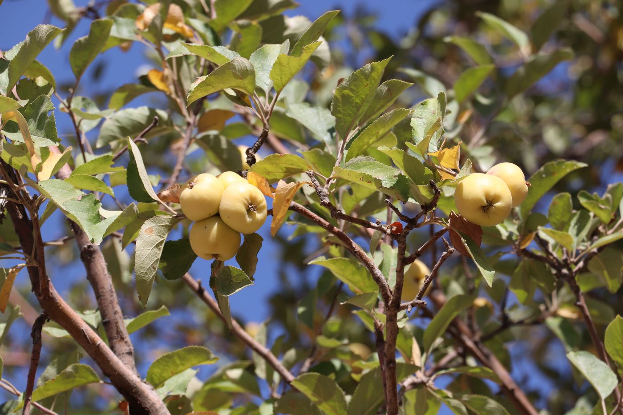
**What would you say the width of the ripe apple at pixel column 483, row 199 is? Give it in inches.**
Approximately 1.7 in.

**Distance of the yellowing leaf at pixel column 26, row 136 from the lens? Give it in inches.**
Estimated at 28.7 in.

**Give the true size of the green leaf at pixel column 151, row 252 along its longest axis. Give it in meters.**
Probably 0.070 m.

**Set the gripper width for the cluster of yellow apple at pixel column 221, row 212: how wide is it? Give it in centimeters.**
About 6.6 cm across.

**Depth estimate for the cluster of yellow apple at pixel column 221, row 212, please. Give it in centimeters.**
71.5 cm, roughly.

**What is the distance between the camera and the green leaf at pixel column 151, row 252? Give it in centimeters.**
The camera is 72.5 cm from the green leaf at pixel column 151, row 252.

